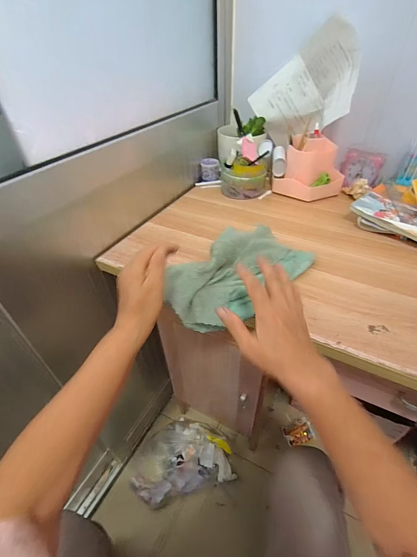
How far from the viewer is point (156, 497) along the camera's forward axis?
772 mm

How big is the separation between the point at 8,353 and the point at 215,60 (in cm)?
82.7

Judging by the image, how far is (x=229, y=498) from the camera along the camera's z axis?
82.8 centimetres

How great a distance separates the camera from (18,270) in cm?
60.9

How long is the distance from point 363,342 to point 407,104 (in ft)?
2.010

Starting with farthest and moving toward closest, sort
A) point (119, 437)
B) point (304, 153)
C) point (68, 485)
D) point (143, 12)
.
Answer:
point (119, 437), point (304, 153), point (143, 12), point (68, 485)

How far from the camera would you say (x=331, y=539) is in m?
0.400

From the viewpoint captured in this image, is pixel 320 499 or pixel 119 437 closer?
pixel 320 499

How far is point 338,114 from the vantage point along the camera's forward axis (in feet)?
2.121

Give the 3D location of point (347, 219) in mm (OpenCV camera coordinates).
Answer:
(326, -133, 649)

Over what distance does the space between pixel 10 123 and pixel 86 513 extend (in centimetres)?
98.7

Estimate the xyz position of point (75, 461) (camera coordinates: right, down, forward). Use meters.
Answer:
(-0.139, 0.194, 0.294)

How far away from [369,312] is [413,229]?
0.242 m

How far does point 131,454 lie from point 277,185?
963 millimetres

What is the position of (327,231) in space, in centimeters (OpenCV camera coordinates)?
(26.9, -10.2, 62.6)

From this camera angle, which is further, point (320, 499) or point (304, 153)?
point (304, 153)

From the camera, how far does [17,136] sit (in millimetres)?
407

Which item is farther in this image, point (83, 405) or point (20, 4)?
point (20, 4)

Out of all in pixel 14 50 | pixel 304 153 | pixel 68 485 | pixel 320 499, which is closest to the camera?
pixel 68 485

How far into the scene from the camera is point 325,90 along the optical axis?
2.346 ft

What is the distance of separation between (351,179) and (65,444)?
0.832 metres

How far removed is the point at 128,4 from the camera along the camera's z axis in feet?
1.751

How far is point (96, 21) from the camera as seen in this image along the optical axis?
49.8 centimetres
